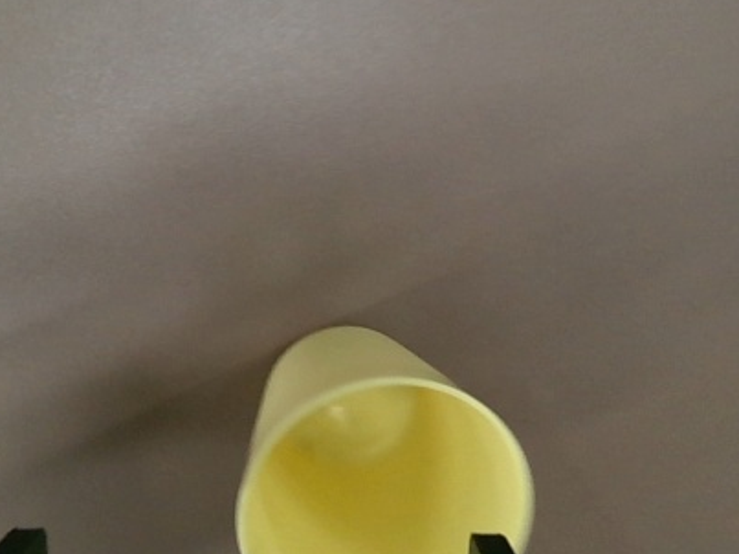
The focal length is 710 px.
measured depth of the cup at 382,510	24.4 centimeters
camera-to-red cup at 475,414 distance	not in frame
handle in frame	no
